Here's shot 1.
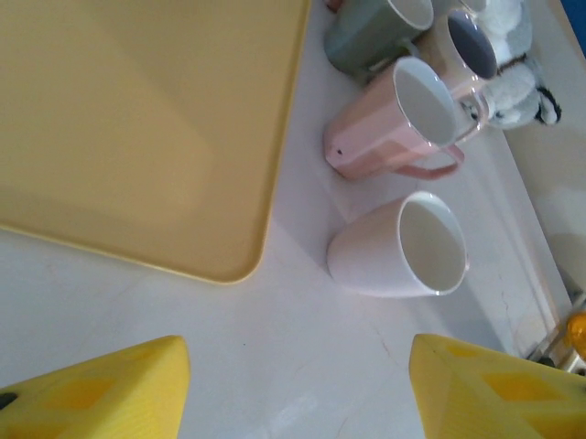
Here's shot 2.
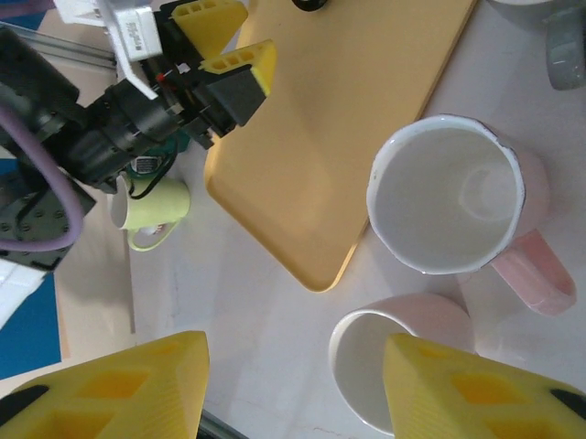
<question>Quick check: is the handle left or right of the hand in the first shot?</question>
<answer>right</answer>
